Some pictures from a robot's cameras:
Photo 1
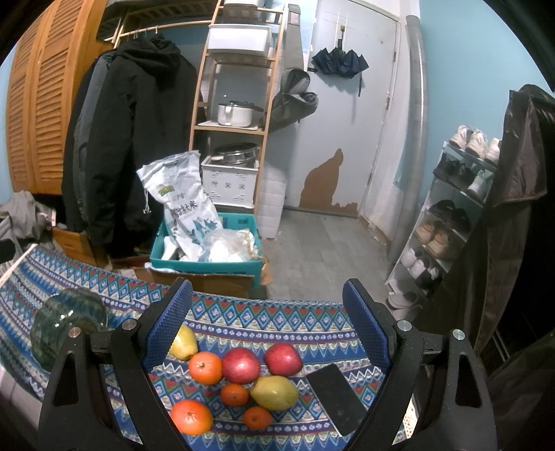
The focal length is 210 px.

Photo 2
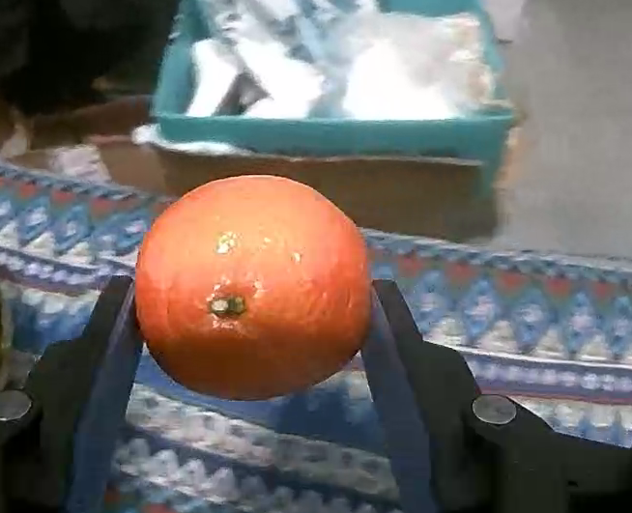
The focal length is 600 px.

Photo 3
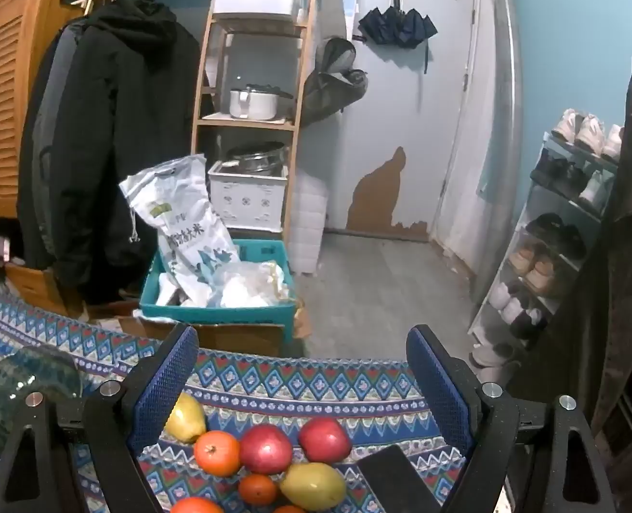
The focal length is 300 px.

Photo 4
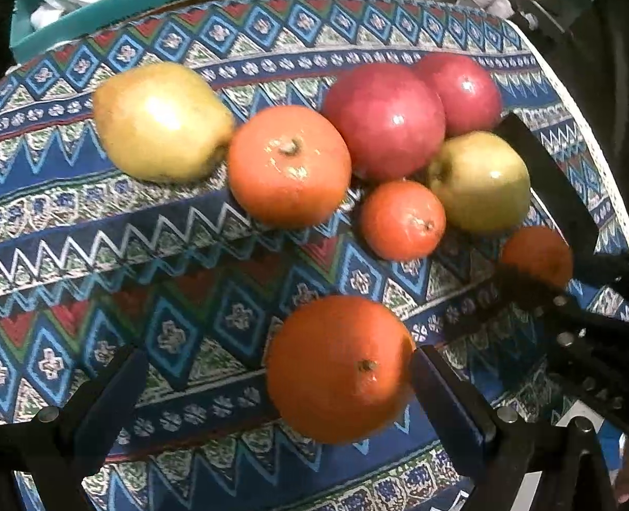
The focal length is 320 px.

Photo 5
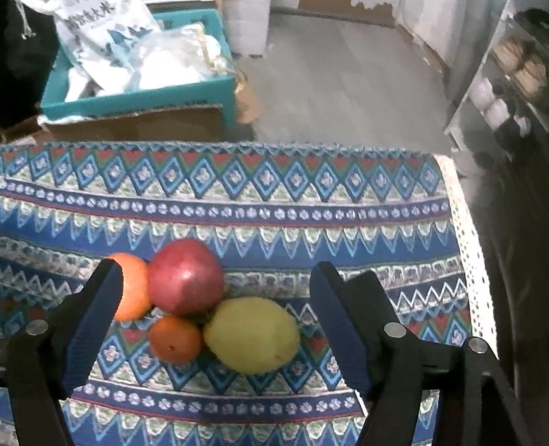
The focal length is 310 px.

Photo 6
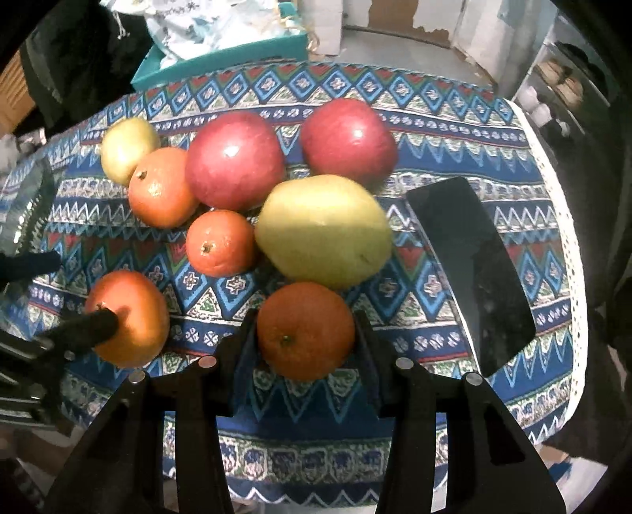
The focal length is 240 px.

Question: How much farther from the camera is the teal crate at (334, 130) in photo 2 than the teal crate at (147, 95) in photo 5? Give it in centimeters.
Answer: 9.2

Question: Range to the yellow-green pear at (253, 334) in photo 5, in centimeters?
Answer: 24.0

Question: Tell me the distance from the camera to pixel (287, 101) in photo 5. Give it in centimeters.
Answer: 99.0

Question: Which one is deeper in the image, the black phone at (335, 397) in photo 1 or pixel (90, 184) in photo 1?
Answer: pixel (90, 184) in photo 1

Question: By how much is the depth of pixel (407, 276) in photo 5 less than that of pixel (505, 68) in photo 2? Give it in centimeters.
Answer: 79.4

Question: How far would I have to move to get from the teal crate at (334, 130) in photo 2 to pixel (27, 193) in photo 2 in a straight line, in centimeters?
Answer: 27.8

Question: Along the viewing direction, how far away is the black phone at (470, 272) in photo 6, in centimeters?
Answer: 15.2

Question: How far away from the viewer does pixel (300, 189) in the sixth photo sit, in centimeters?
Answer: 12.9

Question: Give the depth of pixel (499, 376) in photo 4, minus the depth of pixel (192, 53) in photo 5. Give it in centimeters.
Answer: -30.8

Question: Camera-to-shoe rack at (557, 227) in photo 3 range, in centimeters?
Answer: 78.7

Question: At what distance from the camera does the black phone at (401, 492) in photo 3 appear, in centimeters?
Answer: 29.5

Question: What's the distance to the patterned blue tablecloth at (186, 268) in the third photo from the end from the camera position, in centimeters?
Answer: 15.6

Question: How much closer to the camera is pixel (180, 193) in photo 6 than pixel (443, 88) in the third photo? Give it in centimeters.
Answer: 125.1

